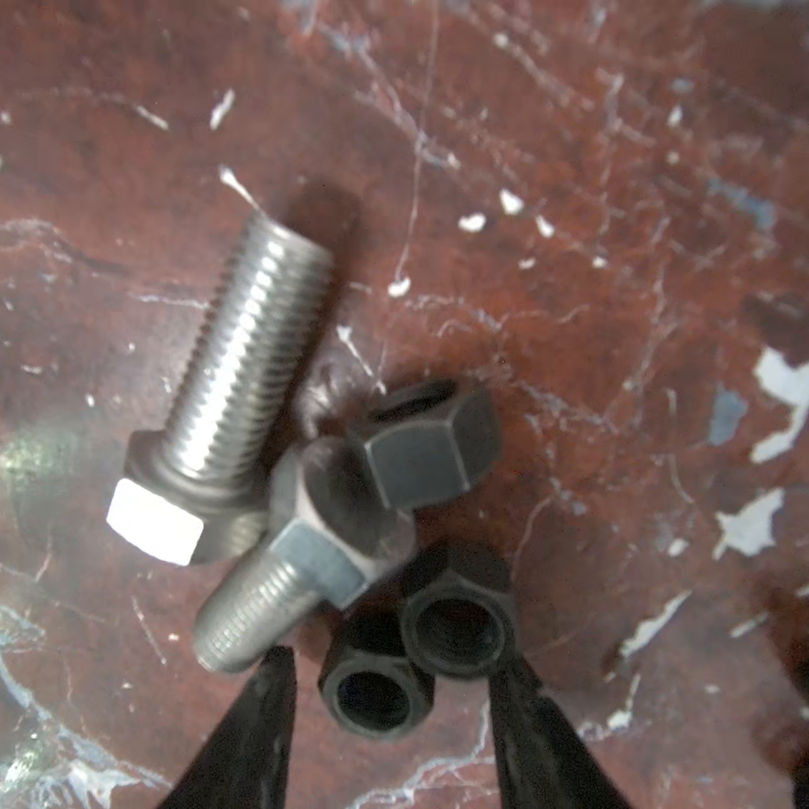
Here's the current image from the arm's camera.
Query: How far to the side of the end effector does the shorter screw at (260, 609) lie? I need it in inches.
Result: My estimate is 0.8 inches left.
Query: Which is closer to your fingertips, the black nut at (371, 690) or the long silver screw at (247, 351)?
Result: The black nut — that one's closer.
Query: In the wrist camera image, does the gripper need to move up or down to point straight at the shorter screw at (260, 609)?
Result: Head up to aim at the shorter screw at (260, 609).
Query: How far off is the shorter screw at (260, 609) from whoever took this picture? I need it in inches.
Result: I'd estimate 2.9 inches.
